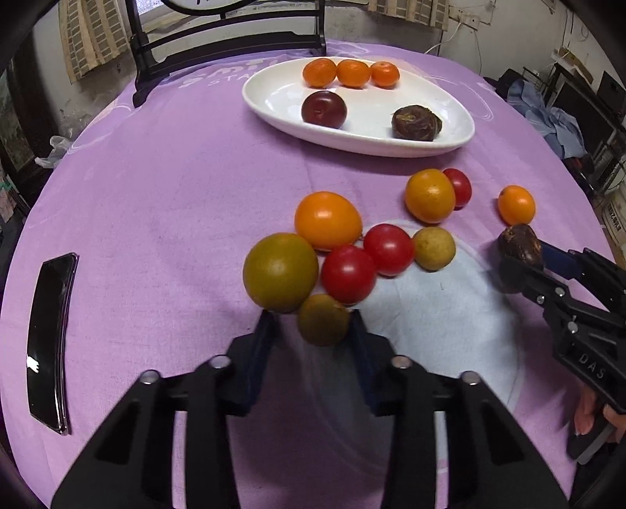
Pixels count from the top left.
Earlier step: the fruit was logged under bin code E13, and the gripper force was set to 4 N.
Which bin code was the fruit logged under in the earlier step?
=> Bin code E13
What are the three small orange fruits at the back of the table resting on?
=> They are resting on the white plate.
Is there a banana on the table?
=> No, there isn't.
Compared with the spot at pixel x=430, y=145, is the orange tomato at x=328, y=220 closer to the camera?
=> Yes.
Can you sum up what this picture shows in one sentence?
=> Black grippers reach over a table with a purple cloth, where small round red, orange and greenish fruits lie near a white plate and a black phone.
